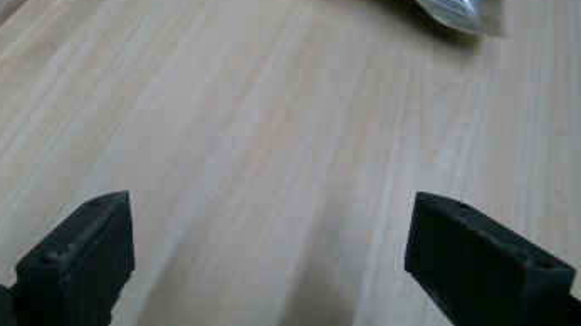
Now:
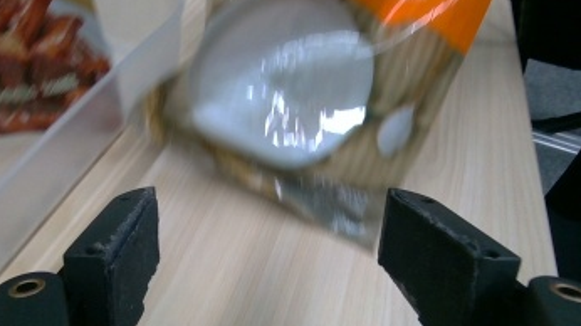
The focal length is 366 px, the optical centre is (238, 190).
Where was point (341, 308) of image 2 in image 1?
[350, 102]
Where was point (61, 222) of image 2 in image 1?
[38, 8]
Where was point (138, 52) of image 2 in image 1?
out of view
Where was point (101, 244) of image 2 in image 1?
on the gripper
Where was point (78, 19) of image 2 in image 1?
out of view
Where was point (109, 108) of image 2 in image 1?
out of view
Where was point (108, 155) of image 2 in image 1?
out of view
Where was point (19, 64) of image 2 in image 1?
out of view
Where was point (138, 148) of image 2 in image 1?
out of view
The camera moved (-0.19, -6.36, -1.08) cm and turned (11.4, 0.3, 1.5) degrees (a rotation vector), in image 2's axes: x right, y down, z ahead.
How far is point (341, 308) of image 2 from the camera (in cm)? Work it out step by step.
Match in image 1: (350, 102)
Lens distortion: small
Corrected for the turn = (350, 102) rotated by (-11.4, -0.3, -1.5) degrees = (343, 174)
Disparity in y = 174 - 308 = -134 px
Pixels from centre = 174 - 190 = -16 px
Depth = (focal length * move down - pixels from centre * move ahead) / disparity = (366 * (-6.36) - (-16) * (-1.08)) / (-134) = (-2327.76 - 17.28) / (-134) = -2345.04 / (-134) = 17.5 cm
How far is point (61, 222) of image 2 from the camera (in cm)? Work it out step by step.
Match in image 1: (38, 8)
Lens distortion: small
Corrected for the turn = (38, 8) rotated by (-11.4, -0.3, -1.5) degrees = (47, 96)
Disparity in y = 96 - 222 = -126 px
Pixels from centre = 96 - 190 = -94 px
Depth = (focal length * move down - pixels from centre * move ahead) / disparity = (366 * (-6.36) - (-94) * (-1.08)) / (-126) = (-2327.76 - 101.52) / (-126) = -2429.28 / (-126) = 19.3 cm
